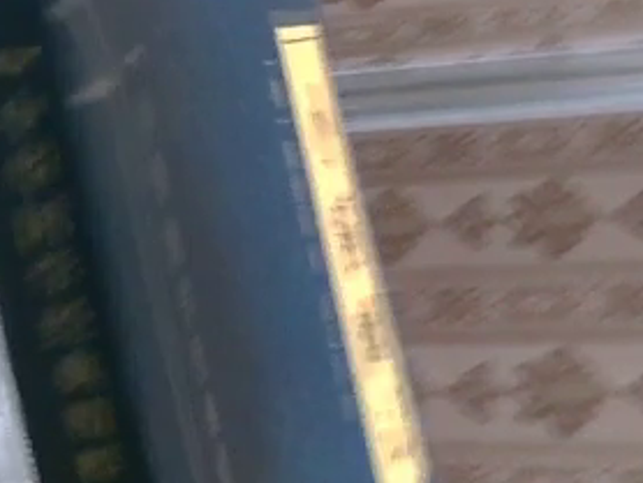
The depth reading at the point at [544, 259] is 73.1 cm.
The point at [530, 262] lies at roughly 73.2 cm from the camera.
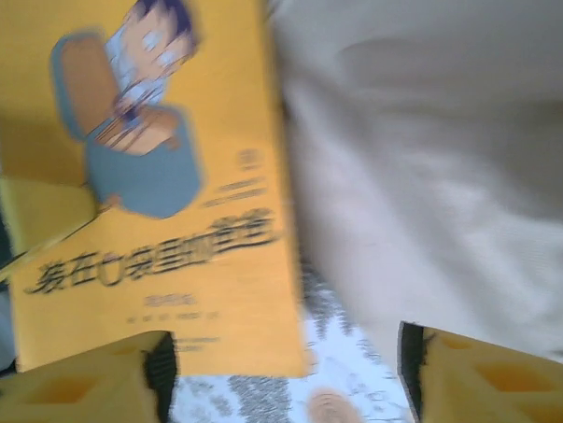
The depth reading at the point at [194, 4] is 16.0 cm.
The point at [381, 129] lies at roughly 14.9 cm from the camera.
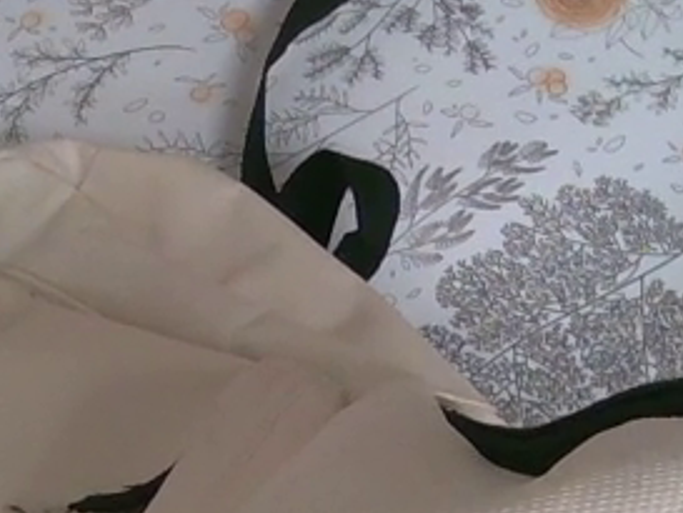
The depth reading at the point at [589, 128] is 44.2 cm.
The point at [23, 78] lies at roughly 43.0 cm from the camera.
